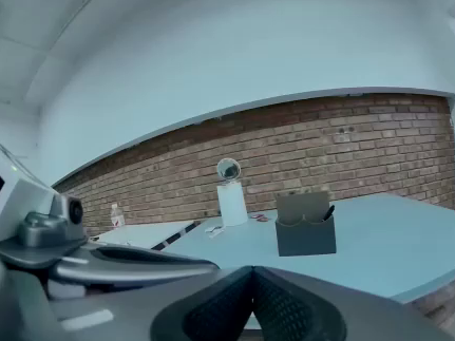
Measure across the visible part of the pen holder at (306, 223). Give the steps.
True span ~ 15.2 cm
Edge pixels: (275, 225), (333, 222)
Span in pixels = sqrt((333 - 275)**2 + (225 - 222)**2) = 58 px
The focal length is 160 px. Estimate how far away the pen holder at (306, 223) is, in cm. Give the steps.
Depth = focal length * true span / span in pixels = 160 * 15.2 / 58 = 41.9 cm
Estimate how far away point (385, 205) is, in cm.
63.2
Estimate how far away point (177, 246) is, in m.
0.611
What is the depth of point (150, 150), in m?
1.084
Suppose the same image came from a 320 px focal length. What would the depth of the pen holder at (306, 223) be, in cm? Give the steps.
Depth = focal length * true span / span in pixels = 320 * 15.2 / 58 = 83.9 cm
